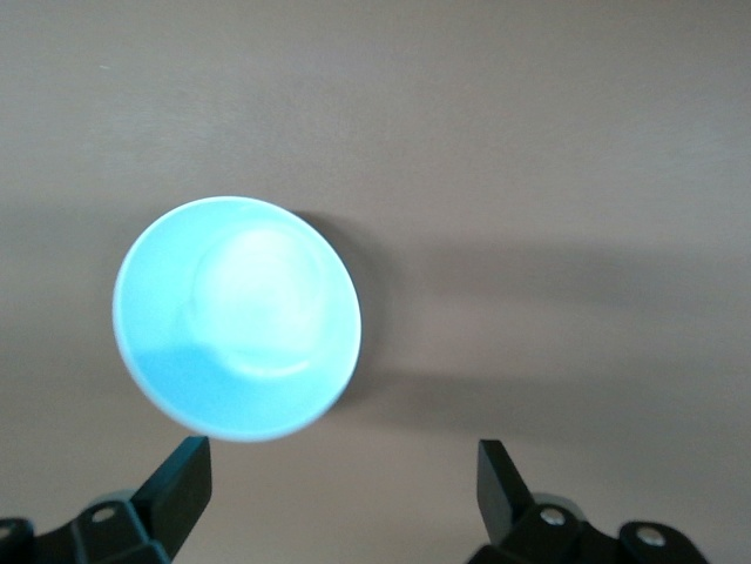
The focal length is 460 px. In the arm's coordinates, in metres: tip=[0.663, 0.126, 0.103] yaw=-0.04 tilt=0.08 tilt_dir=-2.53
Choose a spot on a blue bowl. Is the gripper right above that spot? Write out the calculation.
Blue bowl: at (236, 311)
Where the gripper would land: (370, 355)
Offset right in the image ~ -0.078 m
Offset up in the image ~ 0.027 m
Image right, in the arm's axes = (cos(yaw), sin(yaw)) = (cos(-0.04), sin(-0.04)) = (0.999, -0.040)
Image up, in the arm's axes = (-sin(yaw), cos(yaw)) = (0.040, 0.999)
Move = offset right * image right + offset up * image up = -0.078 * (0.999, -0.040) + 0.027 * (0.040, 0.999) = (-0.077, 0.030) m
Goal = tip + move = (0.663, 0.126) + (-0.077, 0.030) = (0.586, 0.156) m
Length of the move = sqrt((-0.077)**2 + 0.030**2) = 0.083 m
Lined up (within 0.02 m)? 0.083 >= 0.02, so no
